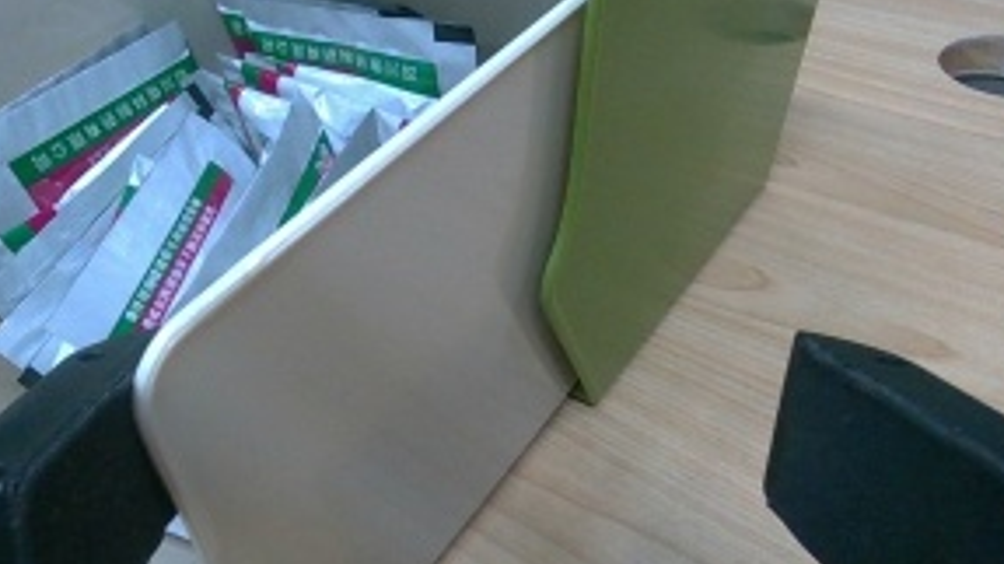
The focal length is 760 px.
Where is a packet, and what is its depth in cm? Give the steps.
Position in the image: (407, 50)
Edges: (336, 67), (348, 5)
Size in the image = sqrt((348 - 336)^2 + (67 - 5)^2) = 63 px
Actual size: about 1.5 cm
Depth = focal length * actual size / size in the image = 760 * 1.5 / 63 = 18.1 cm
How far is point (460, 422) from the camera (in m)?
0.15
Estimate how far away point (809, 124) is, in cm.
28.4
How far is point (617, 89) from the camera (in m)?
0.13
